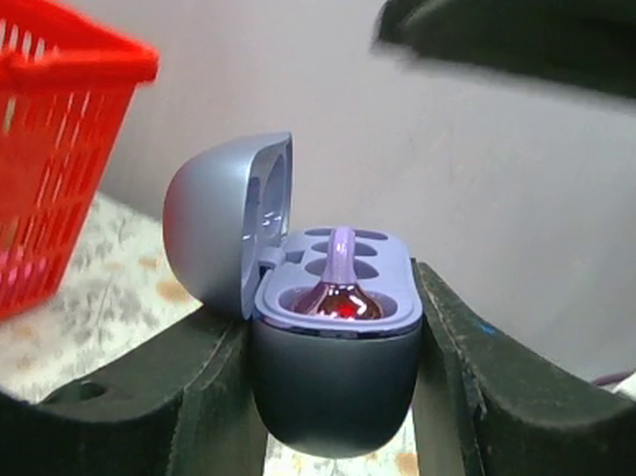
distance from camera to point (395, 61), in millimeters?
673
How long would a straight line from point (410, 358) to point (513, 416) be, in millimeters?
41
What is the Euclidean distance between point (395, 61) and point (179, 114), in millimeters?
268
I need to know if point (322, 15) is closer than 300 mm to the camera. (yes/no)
No.
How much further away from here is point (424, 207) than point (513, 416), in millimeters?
656
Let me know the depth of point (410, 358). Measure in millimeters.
103
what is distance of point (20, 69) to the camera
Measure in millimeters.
385
